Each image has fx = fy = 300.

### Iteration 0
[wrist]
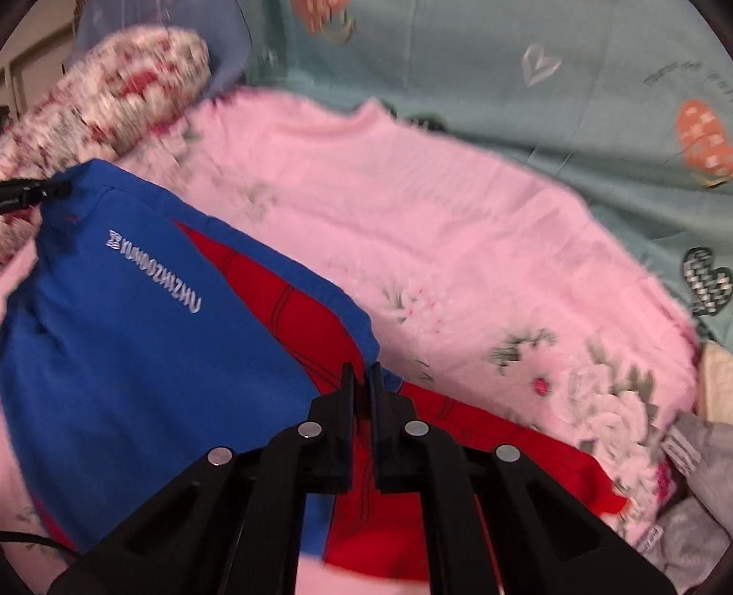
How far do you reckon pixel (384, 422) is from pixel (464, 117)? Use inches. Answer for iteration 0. 14.8 inches.

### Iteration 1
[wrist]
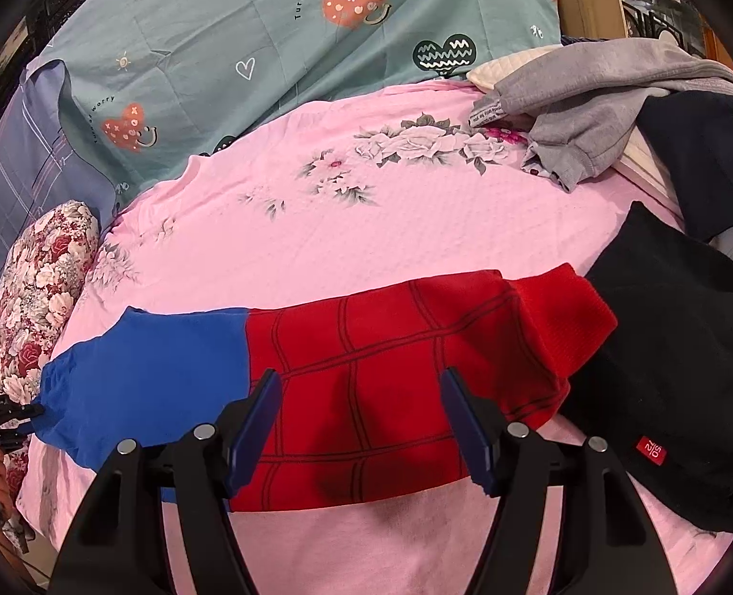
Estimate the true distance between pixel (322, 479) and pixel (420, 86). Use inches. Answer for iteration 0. 17.0 inches.
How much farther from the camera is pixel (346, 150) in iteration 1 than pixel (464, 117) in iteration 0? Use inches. 2.9 inches.
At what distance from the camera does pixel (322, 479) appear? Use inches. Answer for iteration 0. 2.6 inches.
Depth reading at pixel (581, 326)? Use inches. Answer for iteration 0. 8.9 inches.
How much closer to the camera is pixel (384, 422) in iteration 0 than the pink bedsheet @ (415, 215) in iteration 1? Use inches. 7.2 inches.
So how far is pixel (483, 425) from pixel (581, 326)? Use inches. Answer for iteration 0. 5.9 inches.
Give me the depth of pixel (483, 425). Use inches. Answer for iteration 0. 6.7 inches.
